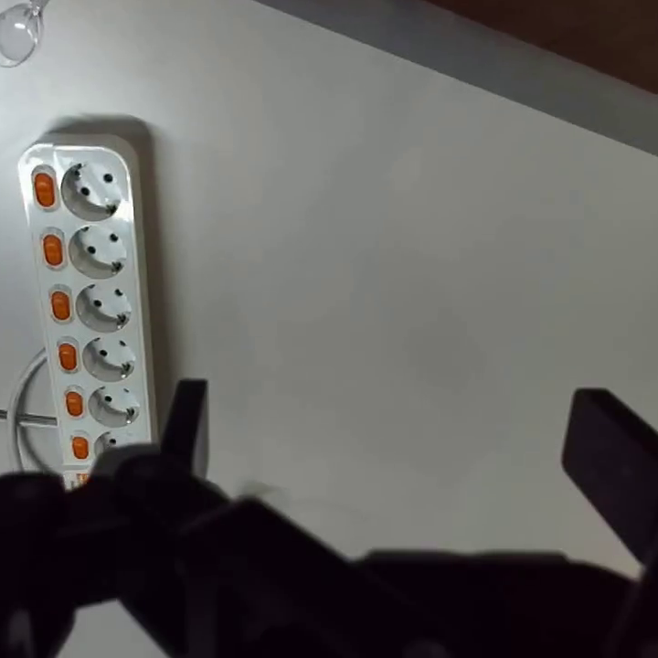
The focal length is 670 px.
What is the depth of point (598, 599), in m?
0.089
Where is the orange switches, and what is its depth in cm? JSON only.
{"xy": [60, 306], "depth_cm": 47.8}
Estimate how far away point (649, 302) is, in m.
0.530
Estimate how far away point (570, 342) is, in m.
0.549
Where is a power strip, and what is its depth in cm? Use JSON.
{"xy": [84, 333], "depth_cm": 48.9}
